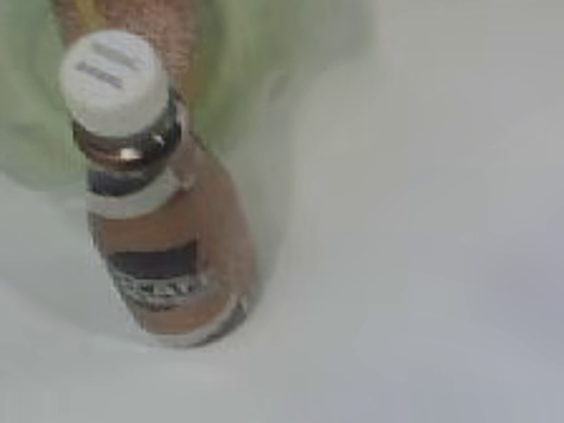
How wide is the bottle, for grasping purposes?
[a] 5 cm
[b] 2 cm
a
